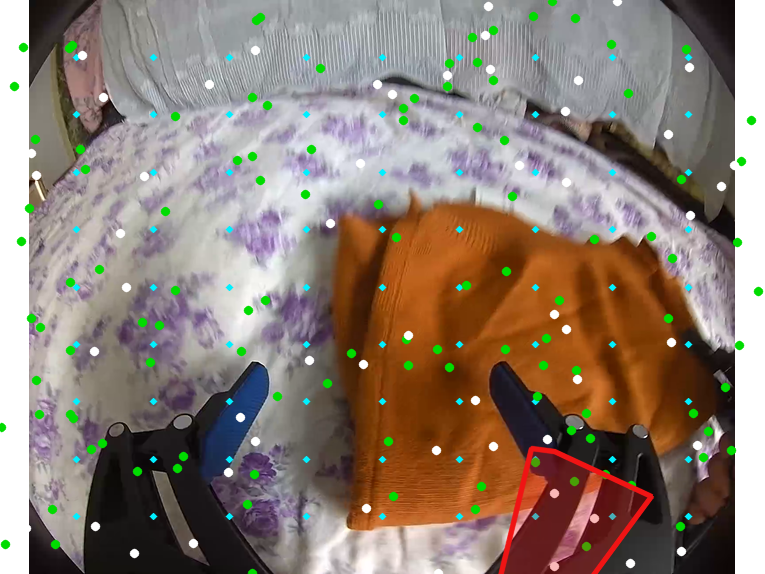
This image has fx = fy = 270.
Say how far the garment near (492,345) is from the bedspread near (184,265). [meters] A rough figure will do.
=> It's about 0.20 metres.
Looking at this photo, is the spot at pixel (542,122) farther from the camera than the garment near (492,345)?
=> yes
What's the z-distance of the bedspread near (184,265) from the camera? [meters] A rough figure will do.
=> 0.15 metres from the camera.
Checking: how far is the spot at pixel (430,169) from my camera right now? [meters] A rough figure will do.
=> About 0.27 metres from the camera.
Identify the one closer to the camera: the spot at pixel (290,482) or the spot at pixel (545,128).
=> The closer one is the spot at pixel (290,482).
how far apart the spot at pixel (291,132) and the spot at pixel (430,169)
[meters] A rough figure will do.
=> Looks like 0.17 metres.
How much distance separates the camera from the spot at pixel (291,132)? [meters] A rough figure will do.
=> Close to 0.27 metres.
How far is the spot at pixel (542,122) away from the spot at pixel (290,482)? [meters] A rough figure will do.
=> Best guess: 0.61 metres.
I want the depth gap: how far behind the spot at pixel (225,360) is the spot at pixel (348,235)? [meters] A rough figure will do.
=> 0.04 metres more distance.
